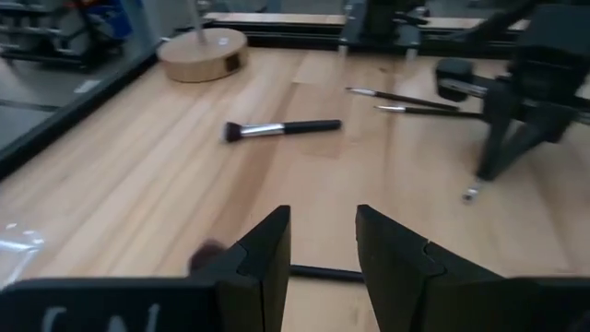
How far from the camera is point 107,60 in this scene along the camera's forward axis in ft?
8.233

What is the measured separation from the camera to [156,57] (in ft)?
1.659

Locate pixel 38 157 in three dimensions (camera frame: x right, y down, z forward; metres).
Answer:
(-0.297, -0.013, 0.339)

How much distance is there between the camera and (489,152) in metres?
0.273

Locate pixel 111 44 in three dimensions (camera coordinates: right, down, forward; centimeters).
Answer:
(-159.4, -106.0, 252.7)

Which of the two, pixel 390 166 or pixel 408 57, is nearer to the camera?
pixel 390 166

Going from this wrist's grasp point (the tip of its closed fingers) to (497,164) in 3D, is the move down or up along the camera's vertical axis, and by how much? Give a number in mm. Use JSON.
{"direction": "up", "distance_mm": 23}

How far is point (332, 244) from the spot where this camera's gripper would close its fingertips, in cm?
13.4

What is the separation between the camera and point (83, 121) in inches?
15.29

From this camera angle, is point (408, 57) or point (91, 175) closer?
point (91, 175)

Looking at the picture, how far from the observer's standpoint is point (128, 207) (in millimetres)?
275

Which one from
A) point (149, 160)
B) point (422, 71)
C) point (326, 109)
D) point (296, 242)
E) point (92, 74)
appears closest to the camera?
point (296, 242)

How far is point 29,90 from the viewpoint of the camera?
223.8cm

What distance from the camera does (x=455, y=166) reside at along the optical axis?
0.290 meters

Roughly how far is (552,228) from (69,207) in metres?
0.421

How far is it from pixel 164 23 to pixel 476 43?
11.050 ft

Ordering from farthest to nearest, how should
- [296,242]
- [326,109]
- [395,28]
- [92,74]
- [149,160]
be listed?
[92,74] → [395,28] → [326,109] → [149,160] → [296,242]

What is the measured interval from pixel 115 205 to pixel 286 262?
251 mm

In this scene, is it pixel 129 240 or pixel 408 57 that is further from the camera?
pixel 408 57

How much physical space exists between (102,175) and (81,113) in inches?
5.45

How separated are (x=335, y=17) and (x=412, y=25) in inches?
6.76

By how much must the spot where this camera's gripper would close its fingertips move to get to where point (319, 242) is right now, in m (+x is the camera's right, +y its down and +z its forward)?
(0.007, 0.039, 0.128)

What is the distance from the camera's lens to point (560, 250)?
0.221 metres

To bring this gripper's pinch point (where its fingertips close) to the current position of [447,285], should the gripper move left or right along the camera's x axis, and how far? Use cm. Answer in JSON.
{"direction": "right", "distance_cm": 1.8}

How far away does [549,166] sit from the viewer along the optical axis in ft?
0.929

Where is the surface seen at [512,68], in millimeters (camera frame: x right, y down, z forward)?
(195, -91, 269)

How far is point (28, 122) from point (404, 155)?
2478 mm
